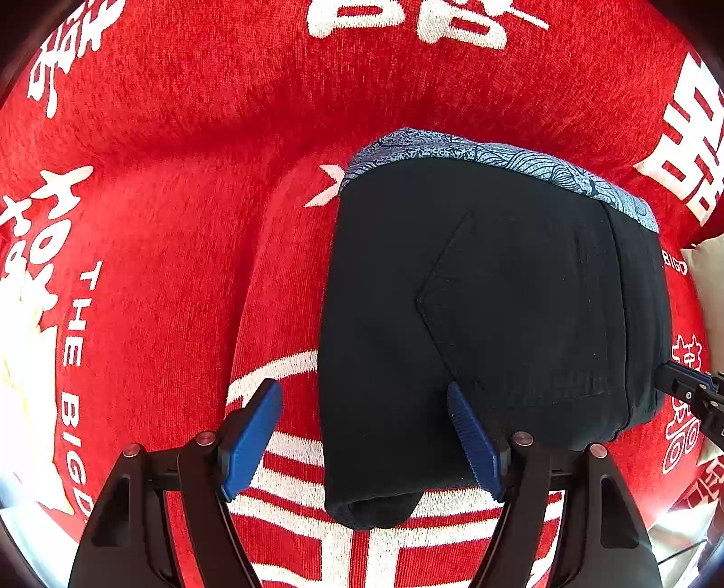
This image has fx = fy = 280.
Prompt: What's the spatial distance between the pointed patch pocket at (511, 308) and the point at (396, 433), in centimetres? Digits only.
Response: 7.5

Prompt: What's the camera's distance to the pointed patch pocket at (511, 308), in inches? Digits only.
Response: 4.6

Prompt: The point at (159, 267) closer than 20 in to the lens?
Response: yes

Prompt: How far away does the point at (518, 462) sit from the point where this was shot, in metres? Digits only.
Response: 0.062

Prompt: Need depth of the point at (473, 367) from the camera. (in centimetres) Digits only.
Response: 11.0

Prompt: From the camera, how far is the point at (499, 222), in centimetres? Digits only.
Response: 12.5

